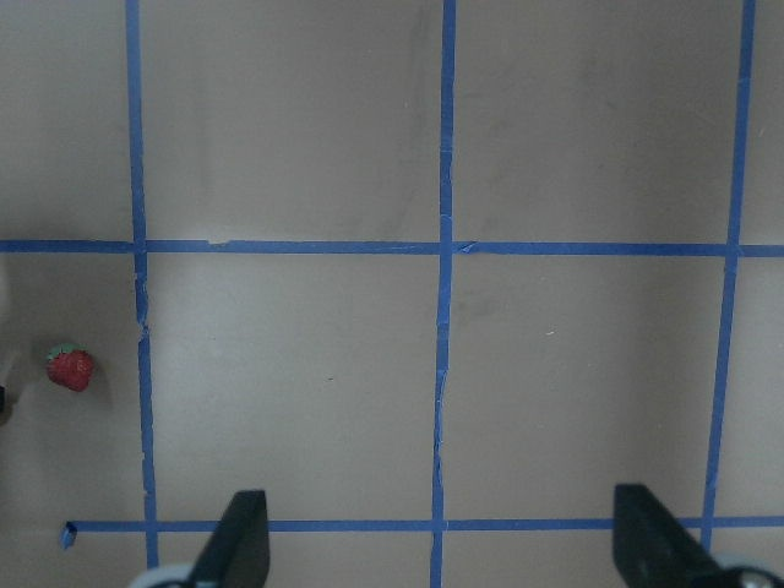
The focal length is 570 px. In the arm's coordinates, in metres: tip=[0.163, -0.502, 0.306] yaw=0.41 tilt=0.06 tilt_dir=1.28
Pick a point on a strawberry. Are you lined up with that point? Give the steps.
Strawberry: at (69, 368)
Spot straight below the gripper: (399, 343)
Offset right in the picture: about -0.252 m
Offset up in the picture: about -0.007 m
Picture right, in the arm's axes = (cos(yaw), sin(yaw)) = (cos(0.41), sin(0.41)) = (0.917, 0.399)
Picture up, in the arm's axes = (-sin(yaw), cos(yaw)) = (-0.399, 0.917)
Move = offset right * picture right + offset up * picture up = -0.252 * (0.917, 0.399) + (-0.007) * (-0.399, 0.917) = (-0.228, -0.107) m
Target = tip + move = (0.163, -0.502) + (-0.228, -0.107) = (-0.065, -0.609) m
Length of the move = sqrt((-0.228)^2 + (-0.107)^2) = 0.252 m
Lined up (within 0.02 m)? 0.252 >= 0.02, so no
